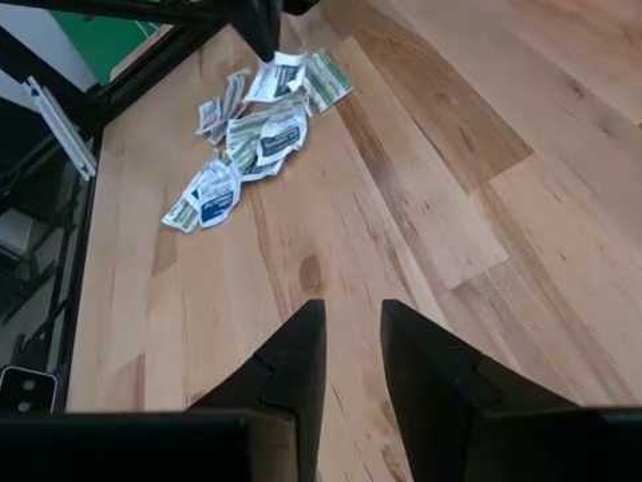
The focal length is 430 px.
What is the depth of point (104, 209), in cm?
51.0
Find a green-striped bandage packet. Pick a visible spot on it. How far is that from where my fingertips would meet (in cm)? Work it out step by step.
Where the fingertips would meet: pixel (357, 316), depth: about 10.9 cm
Green-striped bandage packet: pixel (328, 85), depth: about 38.3 cm
Ahead = object depth - fingertip depth = 38.3 - 10.9 = 27.4 cm
Right of the fingertips: about 0.1 cm
Down from the fingertips: about -15.7 cm
Straight-line distance = sqrt(ahead^2 + right^2 + down^2) = sqrt(27.4^2 + 0.1^2 + (-15.7)^2) = 31.6 cm
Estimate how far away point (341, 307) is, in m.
0.266
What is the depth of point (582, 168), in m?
0.228
